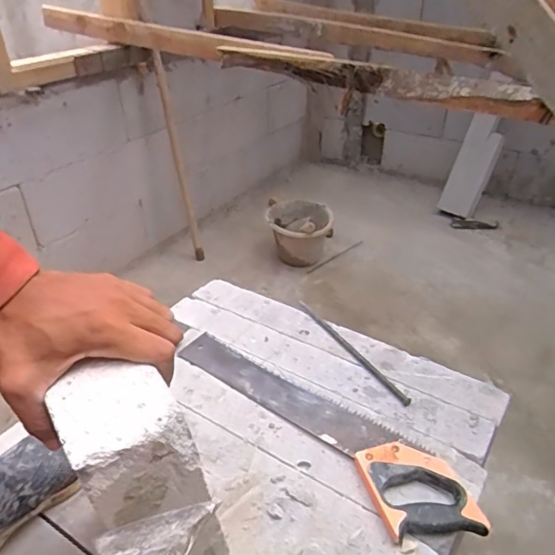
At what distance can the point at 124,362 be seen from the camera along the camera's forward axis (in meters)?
0.37

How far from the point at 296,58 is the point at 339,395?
2.566 feet

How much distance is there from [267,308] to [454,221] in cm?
125.2

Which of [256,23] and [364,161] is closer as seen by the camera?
[256,23]

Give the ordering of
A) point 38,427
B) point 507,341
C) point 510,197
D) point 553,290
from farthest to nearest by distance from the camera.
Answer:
point 510,197 > point 553,290 > point 507,341 > point 38,427

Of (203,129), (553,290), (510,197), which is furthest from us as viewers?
(510,197)

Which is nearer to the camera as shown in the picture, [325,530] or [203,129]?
[325,530]

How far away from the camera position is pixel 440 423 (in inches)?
28.19

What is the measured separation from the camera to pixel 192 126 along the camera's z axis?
1.80m

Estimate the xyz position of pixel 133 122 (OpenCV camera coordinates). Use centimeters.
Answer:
(-45.8, -49.4, 160.8)

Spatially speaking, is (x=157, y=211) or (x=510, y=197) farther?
(x=510, y=197)

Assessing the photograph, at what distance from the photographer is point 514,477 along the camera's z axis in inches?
41.98

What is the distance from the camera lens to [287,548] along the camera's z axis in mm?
574

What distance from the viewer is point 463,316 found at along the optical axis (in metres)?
1.52

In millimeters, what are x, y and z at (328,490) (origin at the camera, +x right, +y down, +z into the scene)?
(66, 276, 637)

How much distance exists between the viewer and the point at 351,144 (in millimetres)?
2327

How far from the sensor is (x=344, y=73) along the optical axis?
107.8cm

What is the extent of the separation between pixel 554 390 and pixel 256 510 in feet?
3.26

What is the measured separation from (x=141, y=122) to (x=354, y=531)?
4.606 ft

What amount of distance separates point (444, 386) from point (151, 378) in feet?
1.82

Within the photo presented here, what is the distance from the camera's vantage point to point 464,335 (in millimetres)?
1455

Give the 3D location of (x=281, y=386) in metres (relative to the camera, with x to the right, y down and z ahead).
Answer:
(0.006, 0.171, 0.779)

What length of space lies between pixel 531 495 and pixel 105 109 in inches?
59.04
